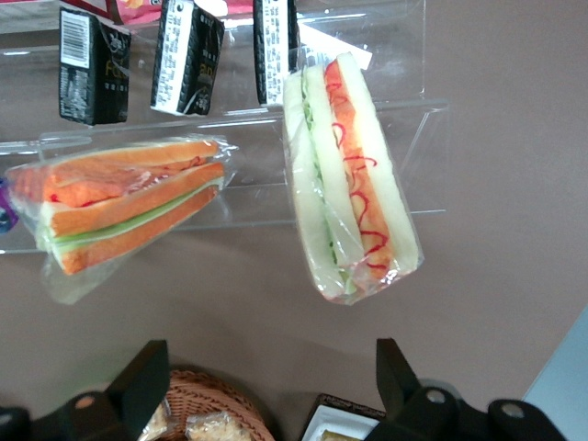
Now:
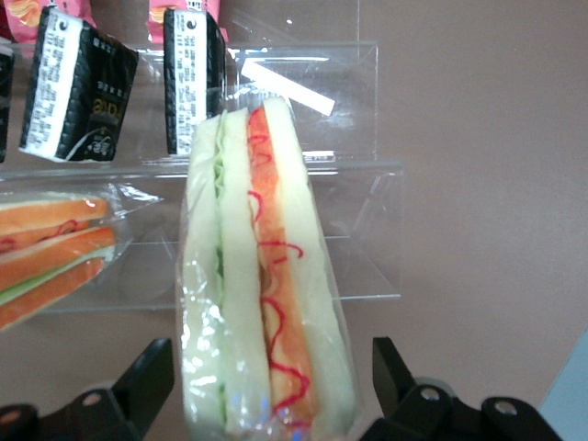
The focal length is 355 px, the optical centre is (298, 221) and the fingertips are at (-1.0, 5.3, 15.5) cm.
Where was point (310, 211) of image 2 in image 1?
[380, 135]
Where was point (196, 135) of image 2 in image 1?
[286, 86]
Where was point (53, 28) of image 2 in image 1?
[172, 11]
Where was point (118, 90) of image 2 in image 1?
[213, 56]
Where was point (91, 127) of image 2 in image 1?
[198, 87]
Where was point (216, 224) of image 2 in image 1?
[312, 147]
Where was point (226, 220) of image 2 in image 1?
[318, 144]
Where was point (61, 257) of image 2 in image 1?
[195, 182]
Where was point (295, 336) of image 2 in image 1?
[376, 212]
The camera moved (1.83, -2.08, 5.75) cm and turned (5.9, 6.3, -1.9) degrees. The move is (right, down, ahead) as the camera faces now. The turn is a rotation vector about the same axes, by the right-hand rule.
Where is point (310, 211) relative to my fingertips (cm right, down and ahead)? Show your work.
Same point in image 1: (380, 135)
Lens distortion: small
Without the rotation = (380, 135) rotated by (-5.9, -6.3, 1.9) degrees = (341, 176)
Parallax in y = 176 − 211 = -35 px
Pixels from centre = 176 − 221 = -45 px
Depth = (focal length × move down − pixels from centre × move ahead) ÷ parallax = (355 × (-2.08) − (-45) × 5.75) ÷ (-35) = (-738.4 − (-258.75)) ÷ (-35) = -479.65 ÷ (-35) = 13.7 cm
Right of the camera = (x − centre x) × depth ÷ focal length = (310 − 298) × 13.7 ÷ 355 = 0.5 cm
Down from the camera = (y − centre y) × depth ÷ focal length = (211 − 221) × 13.7 ÷ 355 = -0.4 cm
From the fingertips = (right, down, depth) − fingertips = (0.5, -0.4, 13.7) − (-1.0, 5.3, 15.5) = (1.5, -5.7, -1.8) cm
If I closed now, would that point be between the fingertips? no
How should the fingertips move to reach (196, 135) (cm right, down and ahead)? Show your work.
Same point in image 1: (286, 86)
Lens distortion: small
Without the rotation = (286, 86) rotated by (-5.9, -6.3, 1.9) degrees = (251, 124)
Parallax in x = 251 − 196 = 55 px
Pixels from centre = 251 − 298 = -47 px
Depth = (focal length × move right − pixels from centre × move ahead) ÷ parallax = (355 × 1.83 − (-47) × 5.75) ÷ 55 = (649.65 − (-270.25)) ÷ 55 = 919.9 ÷ 55 = 16.7 cm
Right of the camera = (x − centre x) × depth ÷ focal length = (196 − 298) × 16.7 ÷ 355 = -4.8 cm
Down from the camera = (y − centre y) × depth ÷ focal length = (135 − 221) × 16.7 ÷ 355 = -4.0 cm
From the fingertips = (right, down, depth) − fingertips = (-4.8, -4.0, 16.7) − (-1.0, 5.3, 15.5) = (-3.8, -9.3, 1.2) cm
If I closed now, would that point be between the fingertips? no
